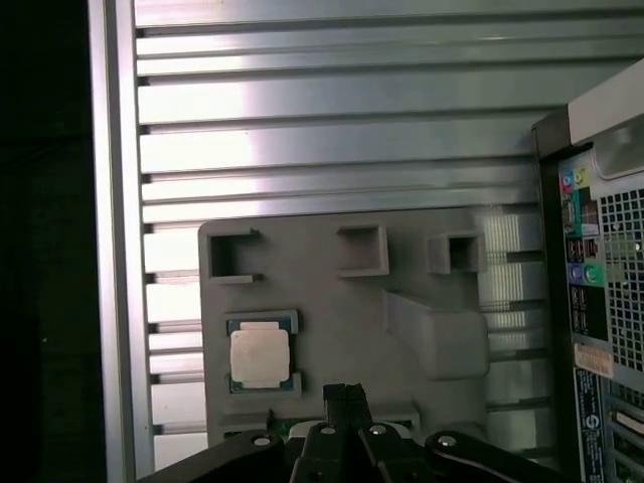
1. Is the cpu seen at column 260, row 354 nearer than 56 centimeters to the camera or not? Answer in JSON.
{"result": true}
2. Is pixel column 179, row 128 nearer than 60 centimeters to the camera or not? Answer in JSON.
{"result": true}
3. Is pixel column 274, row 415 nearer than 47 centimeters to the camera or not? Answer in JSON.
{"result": true}
